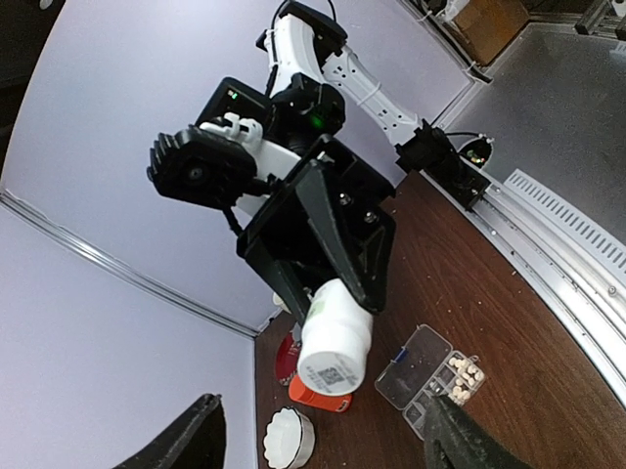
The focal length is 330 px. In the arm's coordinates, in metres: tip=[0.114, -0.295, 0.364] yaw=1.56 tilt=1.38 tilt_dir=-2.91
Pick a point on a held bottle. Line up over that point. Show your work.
Held bottle: at (335, 343)
Going straight down, the gripper lands at: (578, 444)
Error right in the image ≈ 0.000 m
Error up in the image ≈ 0.029 m
Image right, in the arm's axes = (cos(yaw), sin(yaw)) = (cos(1.56), sin(1.56)) = (0.011, 1.000)
Image up, in the arm's axes = (-sin(yaw), cos(yaw)) = (-1.000, 0.011)
Move = error right * image right + error up * image up = 0.000 * (0.011, 1.000) + 0.029 * (-1.000, 0.011) = (-0.029, 0.000) m
New position = tip + move = (0.114, -0.295) + (-0.029, 0.000) = (0.085, -0.295) m
Length of the move = sqrt((-0.029)^2 + 0.000^2) = 0.029 m
Lined up before moving (within 0.02 m)? 0.029 >= 0.02, so no
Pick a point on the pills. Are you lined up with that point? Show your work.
Pills: at (465, 374)
Going straight down, the gripper lands at: (578, 444)
Error right in the image ≈ -0.116 m
Error up in the image ≈ 0.146 m
Image right, in the arm's axes = (cos(yaw), sin(yaw)) = (cos(1.56), sin(1.56)) = (0.011, 1.000)
Image up, in the arm's axes = (-sin(yaw), cos(yaw)) = (-1.000, 0.011)
Move = error right * image right + error up * image up = -0.116 * (0.011, 1.000) + 0.146 * (-1.000, 0.011) = (-0.147, -0.114) m
New position = tip + move = (0.114, -0.295) + (-0.147, -0.114) = (-0.033, -0.409) m
Length of the move = sqrt((-0.147)^2 + (-0.114)^2) = 0.186 m
Lined up (within 0.02 m)? 0.186 >= 0.02, so no
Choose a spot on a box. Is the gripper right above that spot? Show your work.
Box: at (418, 369)
Going straight down, the gripper lands at: (578, 444)
Error right in the image ≈ -0.185 m
Error up in the image ≈ 0.182 m
Image right, in the arm's axes = (cos(yaw), sin(yaw)) = (cos(1.56), sin(1.56)) = (0.011, 1.000)
Image up, in the arm's axes = (-sin(yaw), cos(yaw)) = (-1.000, 0.011)
Move = error right * image right + error up * image up = -0.185 * (0.011, 1.000) + 0.182 * (-1.000, 0.011) = (-0.184, -0.183) m
New position = tip + move = (0.114, -0.295) + (-0.184, -0.183) = (-0.070, -0.478) m
Length of the move = sqrt((-0.184)^2 + (-0.183)^2) = 0.260 m
Lined up (within 0.02 m)? 0.260 >= 0.02, so no
